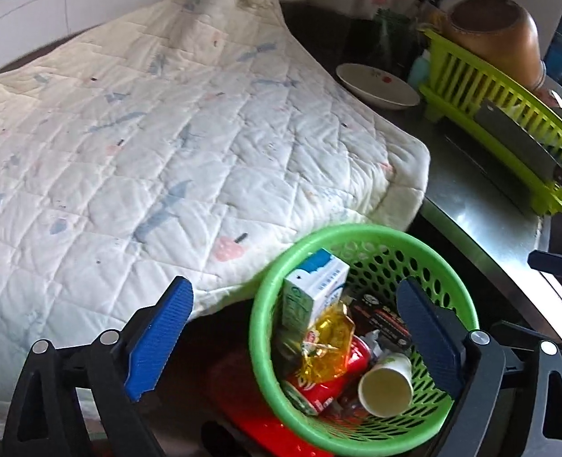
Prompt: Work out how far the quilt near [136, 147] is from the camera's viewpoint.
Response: ~30.9 centimetres

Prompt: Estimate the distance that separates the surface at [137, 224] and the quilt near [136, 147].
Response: ~12.4 centimetres

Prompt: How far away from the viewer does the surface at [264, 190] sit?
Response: ~29.4 centimetres

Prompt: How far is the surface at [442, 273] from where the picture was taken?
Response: ~31.4 centimetres

